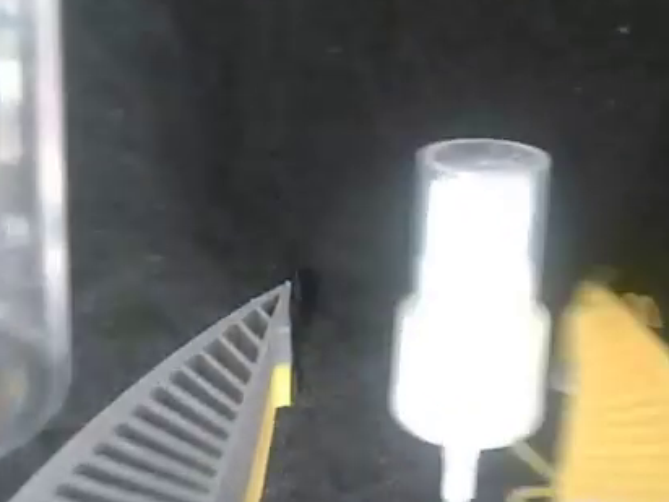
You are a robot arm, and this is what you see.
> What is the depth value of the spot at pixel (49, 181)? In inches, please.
around 4.6 in
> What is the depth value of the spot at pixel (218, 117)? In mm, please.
around 109 mm
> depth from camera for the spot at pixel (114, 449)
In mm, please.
around 93 mm
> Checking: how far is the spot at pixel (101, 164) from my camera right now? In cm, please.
around 11.4 cm
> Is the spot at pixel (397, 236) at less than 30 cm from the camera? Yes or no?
yes
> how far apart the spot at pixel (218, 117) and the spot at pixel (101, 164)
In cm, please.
around 2.0 cm
